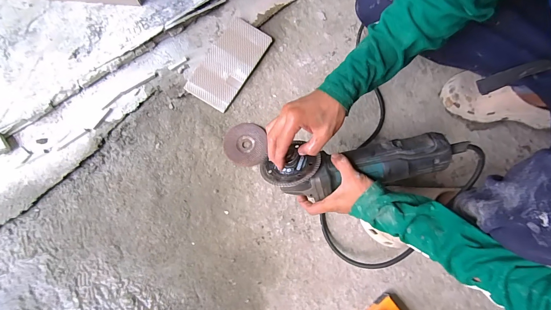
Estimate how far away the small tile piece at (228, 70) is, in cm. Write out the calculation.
Edges: (253, 26), (202, 101)
Real span ≈ 21.3 cm
Span in pixels = √((253 - 202)² + (101 - 26)²) = 91 px
Focal length ≈ 290 px
Distance = focal length · real span / span in pixels = 290 · 21.3 / 91 = 67.9 cm
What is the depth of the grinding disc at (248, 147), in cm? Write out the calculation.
Edges: (223, 145), (267, 145)
Real span ≈ 9.7 cm
Span in pixels = 267 - 223 = 44 px
Distance = focal length · real span / span in pixels = 290 · 9.7 / 44 = 63.9 cm
